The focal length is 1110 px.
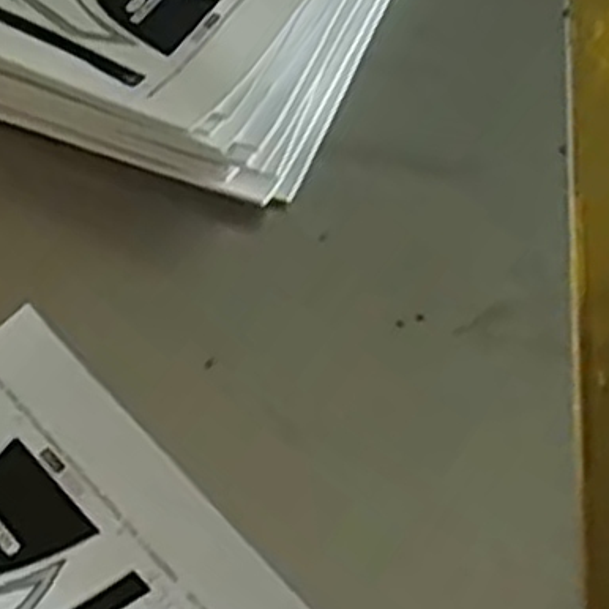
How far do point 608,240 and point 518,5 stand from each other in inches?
6.16

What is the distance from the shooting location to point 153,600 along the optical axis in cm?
36.2

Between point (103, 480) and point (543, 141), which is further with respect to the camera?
point (543, 141)

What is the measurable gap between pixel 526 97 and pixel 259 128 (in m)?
0.137

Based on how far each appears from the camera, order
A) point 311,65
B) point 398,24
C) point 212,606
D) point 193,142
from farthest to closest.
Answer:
point 398,24 > point 311,65 > point 193,142 > point 212,606

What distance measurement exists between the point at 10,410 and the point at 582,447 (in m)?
0.204

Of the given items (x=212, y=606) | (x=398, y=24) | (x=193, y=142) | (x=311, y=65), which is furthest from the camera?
(x=398, y=24)

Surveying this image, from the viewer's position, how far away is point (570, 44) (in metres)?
0.527

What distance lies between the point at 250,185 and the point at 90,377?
0.106 metres

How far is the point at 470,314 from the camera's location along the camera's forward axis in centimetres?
44.3

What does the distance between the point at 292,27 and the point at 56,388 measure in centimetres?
19.5

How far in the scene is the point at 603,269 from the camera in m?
0.454

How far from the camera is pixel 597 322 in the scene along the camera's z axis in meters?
0.436

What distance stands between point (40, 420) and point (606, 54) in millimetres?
316

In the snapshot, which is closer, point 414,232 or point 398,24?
point 414,232

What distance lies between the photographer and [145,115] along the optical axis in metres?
0.427

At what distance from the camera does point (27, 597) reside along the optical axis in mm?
354

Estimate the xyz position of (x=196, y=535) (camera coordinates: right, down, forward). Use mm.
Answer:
(-36, 75, 374)

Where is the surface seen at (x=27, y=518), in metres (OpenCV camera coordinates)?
(-0.092, 0.071, 0.373)

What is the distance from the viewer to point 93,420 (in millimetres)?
395

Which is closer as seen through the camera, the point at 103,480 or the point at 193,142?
the point at 103,480

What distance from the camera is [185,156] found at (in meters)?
0.449

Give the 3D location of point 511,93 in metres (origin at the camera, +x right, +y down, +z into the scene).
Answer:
(0.095, -0.097, 0.512)
